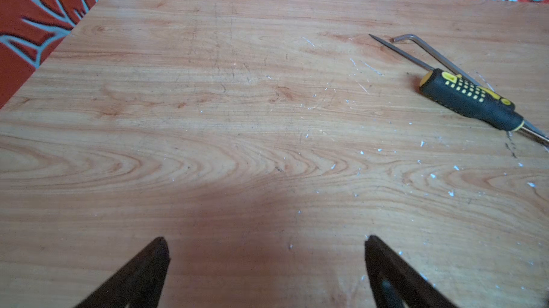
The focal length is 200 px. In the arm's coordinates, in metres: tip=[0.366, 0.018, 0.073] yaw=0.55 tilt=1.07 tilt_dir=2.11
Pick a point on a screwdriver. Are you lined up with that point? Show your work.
Screwdriver: pixel (465, 97)
Where the gripper would land if lowered vertically: (261, 260)
Gap right in the picture: about 0.209 m
Gap up in the picture: about 0.131 m
Picture right, in the arm's axes = (cos(yaw), sin(yaw)) = (cos(0.55), sin(0.55)) = (0.853, 0.523)
Picture up, in the arm's axes = (-sin(yaw), cos(yaw)) = (-0.523, 0.853)
Move = gap right * picture right + gap up * picture up = 0.209 * (0.853, 0.523) + 0.131 * (-0.523, 0.853) = (0.110, 0.221) m
Target = tip + move = (0.366, 0.018) + (0.110, 0.221) = (0.476, 0.239) m
Length of the move = sqrt(0.110^2 + 0.221^2) = 0.247 m
Lined up (within 0.02 m)? 0.247 >= 0.02, so no
